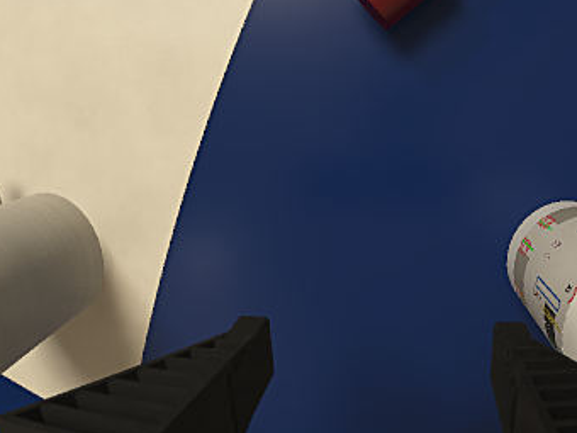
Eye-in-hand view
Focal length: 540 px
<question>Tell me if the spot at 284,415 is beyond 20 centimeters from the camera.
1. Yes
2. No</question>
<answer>1</answer>
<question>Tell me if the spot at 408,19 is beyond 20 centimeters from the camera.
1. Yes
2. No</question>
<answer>1</answer>
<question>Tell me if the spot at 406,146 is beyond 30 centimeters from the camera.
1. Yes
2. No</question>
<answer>2</answer>
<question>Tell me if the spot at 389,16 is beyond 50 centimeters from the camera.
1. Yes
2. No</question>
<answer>2</answer>
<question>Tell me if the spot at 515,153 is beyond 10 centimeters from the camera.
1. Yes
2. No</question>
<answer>1</answer>
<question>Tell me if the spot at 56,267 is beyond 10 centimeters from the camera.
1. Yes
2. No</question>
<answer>1</answer>
